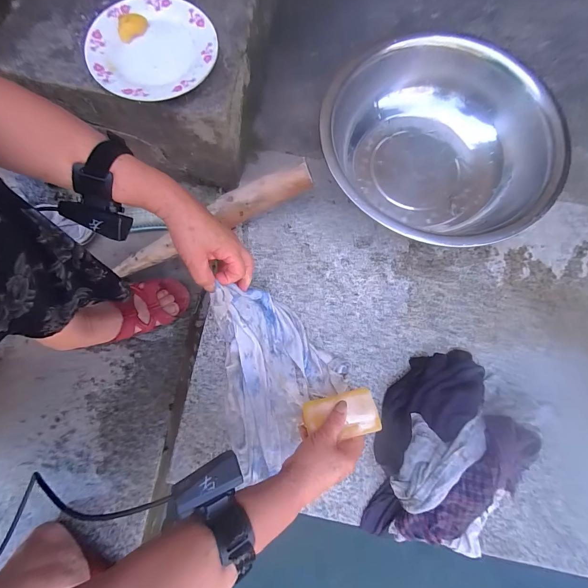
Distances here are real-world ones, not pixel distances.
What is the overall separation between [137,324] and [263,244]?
0.886 feet

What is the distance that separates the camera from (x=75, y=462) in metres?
0.567

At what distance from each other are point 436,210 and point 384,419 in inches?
14.82

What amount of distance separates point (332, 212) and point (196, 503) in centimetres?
46.7

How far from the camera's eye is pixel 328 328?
52.5cm

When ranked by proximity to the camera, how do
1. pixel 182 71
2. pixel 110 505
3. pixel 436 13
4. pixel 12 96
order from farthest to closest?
pixel 436 13 → pixel 110 505 → pixel 182 71 → pixel 12 96

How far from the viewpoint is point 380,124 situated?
1.877 feet

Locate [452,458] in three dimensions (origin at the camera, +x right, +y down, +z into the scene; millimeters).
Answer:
(207, 213, 411)

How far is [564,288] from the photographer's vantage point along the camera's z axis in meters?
0.544

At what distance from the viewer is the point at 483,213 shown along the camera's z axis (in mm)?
498

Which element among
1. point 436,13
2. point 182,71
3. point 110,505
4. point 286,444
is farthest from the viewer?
point 436,13

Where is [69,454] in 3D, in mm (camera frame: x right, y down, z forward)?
(-415, 296, 569)

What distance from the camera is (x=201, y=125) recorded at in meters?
0.426

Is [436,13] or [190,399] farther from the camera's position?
[436,13]

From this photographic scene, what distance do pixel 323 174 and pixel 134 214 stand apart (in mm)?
373

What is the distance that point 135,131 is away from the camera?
18.62 inches

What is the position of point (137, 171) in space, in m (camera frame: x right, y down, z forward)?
(-0.165, -0.130, 0.311)

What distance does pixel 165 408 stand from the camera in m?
0.571

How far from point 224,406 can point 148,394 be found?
17.7 centimetres

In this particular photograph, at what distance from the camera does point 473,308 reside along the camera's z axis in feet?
1.756

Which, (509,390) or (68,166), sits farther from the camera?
(509,390)

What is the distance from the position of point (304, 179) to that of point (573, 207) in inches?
20.38

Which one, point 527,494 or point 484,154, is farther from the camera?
point 484,154
